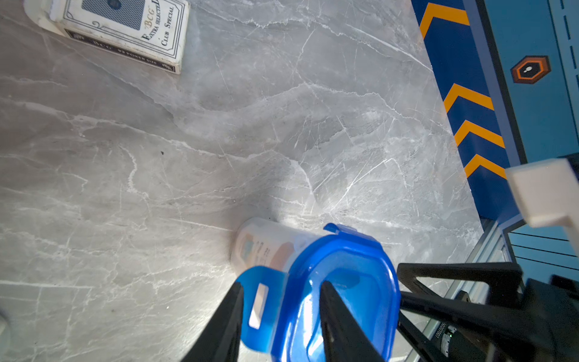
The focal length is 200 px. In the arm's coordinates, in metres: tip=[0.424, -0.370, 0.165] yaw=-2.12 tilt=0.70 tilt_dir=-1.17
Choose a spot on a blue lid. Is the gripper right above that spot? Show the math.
Blue lid: at (344, 258)
Where the gripper would land: (283, 292)
Error right in the image ≈ 0.035 m
Error up in the image ≈ 0.012 m
Image right, in the arm's axes = (cos(yaw), sin(yaw)) = (cos(-2.12), sin(-2.12)) = (-0.522, -0.853)
Image up, in the arm's axes = (-sin(yaw), cos(yaw)) = (0.853, -0.522)
Move = error right * image right + error up * image up = 0.035 * (-0.522, -0.853) + 0.012 * (0.853, -0.522) = (-0.008, -0.036) m
Target = tip + move = (0.424, -0.370) + (-0.008, -0.036) = (0.416, -0.406) m
Distance to move = sqrt((-0.008)^2 + (-0.036)^2) = 0.037 m
Lined up (within 0.02 m)? 0.037 >= 0.02, so no
